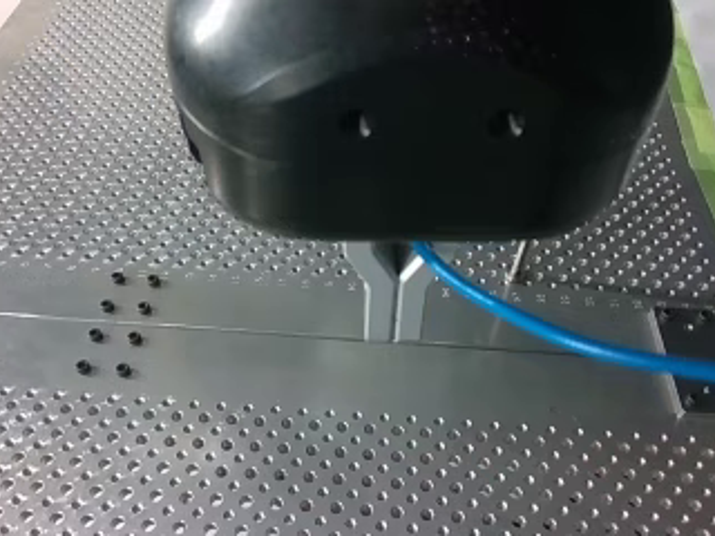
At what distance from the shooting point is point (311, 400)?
0.50m

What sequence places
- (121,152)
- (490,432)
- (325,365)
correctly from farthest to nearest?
(121,152) → (325,365) → (490,432)

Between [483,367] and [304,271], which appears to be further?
[304,271]

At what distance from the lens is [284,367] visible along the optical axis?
518 mm

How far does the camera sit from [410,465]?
46.7 centimetres

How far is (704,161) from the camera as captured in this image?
705 mm

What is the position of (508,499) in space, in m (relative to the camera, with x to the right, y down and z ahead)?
(0.101, 0.156, 0.455)

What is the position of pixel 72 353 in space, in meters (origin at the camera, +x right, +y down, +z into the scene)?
(-0.220, 0.066, 0.519)

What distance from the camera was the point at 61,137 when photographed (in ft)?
2.29

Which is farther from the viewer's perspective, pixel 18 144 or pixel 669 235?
pixel 18 144

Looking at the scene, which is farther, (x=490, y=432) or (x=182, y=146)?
(x=182, y=146)

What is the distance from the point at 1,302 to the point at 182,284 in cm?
14.5

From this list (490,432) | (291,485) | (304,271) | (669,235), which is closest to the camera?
(291,485)

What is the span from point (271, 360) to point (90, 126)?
14.11 inches

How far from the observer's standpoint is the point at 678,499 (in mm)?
459

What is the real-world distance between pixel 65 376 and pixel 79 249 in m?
0.13

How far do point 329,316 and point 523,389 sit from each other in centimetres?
16.3

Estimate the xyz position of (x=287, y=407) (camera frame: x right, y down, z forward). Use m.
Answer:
(-0.052, 0.103, 0.494)

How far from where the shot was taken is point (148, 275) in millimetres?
573

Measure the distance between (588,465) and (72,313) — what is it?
16.14 inches

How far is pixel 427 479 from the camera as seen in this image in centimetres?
46.2

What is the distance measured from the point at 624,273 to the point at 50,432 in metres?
0.48

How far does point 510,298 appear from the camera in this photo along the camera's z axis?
57.4 cm
